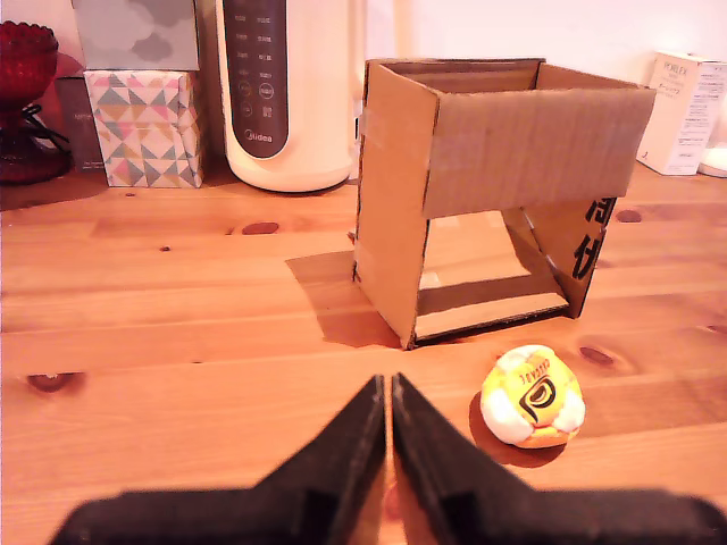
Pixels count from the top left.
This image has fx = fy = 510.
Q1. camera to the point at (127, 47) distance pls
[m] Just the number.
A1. 0.527

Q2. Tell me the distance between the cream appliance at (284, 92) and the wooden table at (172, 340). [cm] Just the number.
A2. 29.1

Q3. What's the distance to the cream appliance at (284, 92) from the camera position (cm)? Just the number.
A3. 52.2

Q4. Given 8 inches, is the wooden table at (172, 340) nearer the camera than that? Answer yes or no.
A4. no

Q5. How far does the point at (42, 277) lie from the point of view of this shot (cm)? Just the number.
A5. 41.1

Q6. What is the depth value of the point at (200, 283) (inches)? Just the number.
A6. 16.3

